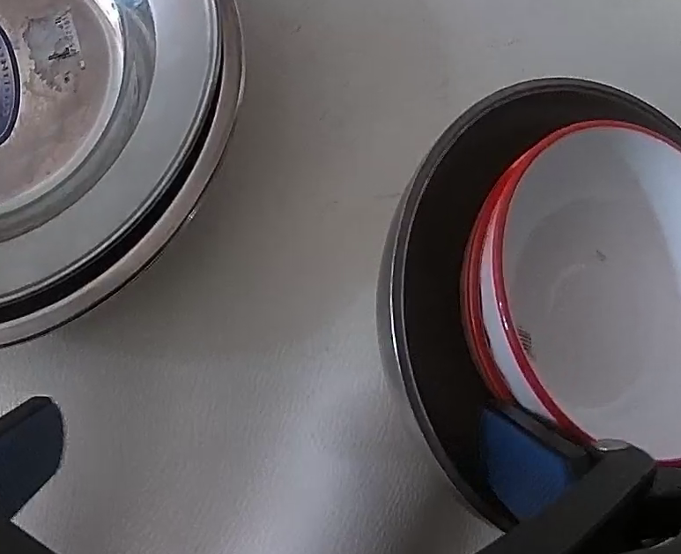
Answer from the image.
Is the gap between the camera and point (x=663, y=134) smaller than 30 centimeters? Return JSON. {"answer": true}
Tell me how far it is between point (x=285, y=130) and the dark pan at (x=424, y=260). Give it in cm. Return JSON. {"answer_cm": 8.2}
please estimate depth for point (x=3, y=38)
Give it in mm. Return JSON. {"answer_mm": 189}
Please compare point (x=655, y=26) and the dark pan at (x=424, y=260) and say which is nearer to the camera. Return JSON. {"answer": "dark pan at (x=424, y=260)"}
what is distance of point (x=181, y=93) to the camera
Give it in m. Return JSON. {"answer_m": 0.177}
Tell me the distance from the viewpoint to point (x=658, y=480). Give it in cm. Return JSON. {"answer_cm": 9.0}
